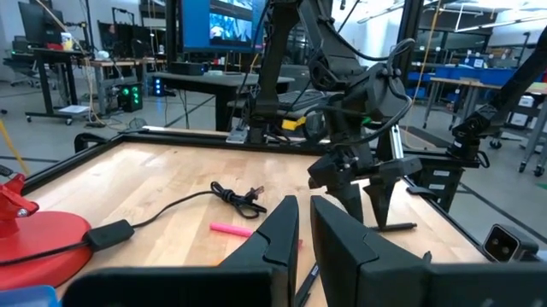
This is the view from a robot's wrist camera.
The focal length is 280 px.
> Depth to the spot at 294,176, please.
63.1 centimetres
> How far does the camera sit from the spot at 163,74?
124.0 centimetres
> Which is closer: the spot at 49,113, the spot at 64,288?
the spot at 64,288
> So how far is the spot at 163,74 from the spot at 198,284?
135.8 centimetres
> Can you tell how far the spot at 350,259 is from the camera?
6.2 centimetres
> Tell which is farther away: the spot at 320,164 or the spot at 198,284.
the spot at 320,164
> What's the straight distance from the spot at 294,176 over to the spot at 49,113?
404.6 centimetres
